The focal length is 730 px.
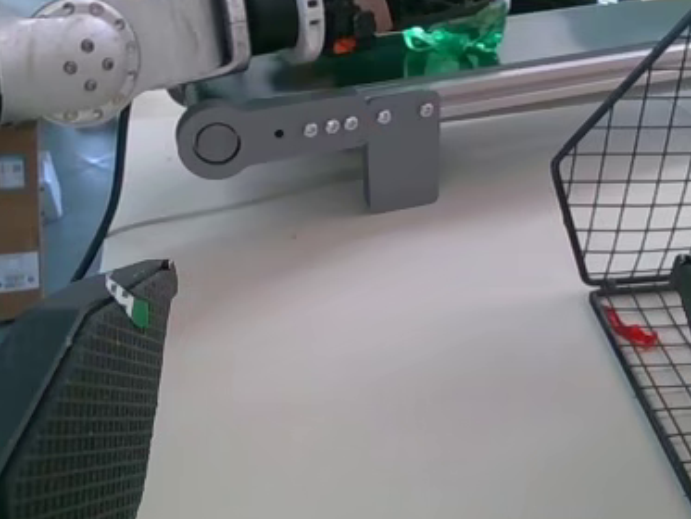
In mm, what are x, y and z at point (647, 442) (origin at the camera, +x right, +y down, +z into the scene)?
(112, 68, 270)

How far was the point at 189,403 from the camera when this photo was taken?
0.992 feet

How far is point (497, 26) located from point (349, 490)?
0.28 metres

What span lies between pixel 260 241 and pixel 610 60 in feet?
0.74

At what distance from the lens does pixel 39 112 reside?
312mm

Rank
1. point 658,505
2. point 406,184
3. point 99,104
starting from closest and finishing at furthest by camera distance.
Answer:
point 658,505
point 99,104
point 406,184

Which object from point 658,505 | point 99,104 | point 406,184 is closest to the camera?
point 658,505

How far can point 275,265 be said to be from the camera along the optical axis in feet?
1.25

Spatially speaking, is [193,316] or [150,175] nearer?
[193,316]

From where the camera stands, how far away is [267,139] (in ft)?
1.22

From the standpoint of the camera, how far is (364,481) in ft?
0.87

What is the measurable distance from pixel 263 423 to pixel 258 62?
0.21 meters

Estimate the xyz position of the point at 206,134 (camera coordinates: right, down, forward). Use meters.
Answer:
(-0.068, -0.062, 0.361)

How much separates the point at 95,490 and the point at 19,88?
0.879 ft

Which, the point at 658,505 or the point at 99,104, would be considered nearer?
the point at 658,505

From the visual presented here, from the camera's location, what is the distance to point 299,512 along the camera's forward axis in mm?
256

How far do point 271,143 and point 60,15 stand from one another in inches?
4.53

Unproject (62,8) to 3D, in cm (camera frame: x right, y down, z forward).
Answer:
(-11.9, -10.6, 30.5)

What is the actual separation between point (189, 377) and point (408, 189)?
6.61 inches

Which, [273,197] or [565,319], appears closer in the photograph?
[565,319]

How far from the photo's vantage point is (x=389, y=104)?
0.38m

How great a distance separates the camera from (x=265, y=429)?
0.29 metres

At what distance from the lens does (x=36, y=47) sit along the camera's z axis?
29.9 centimetres
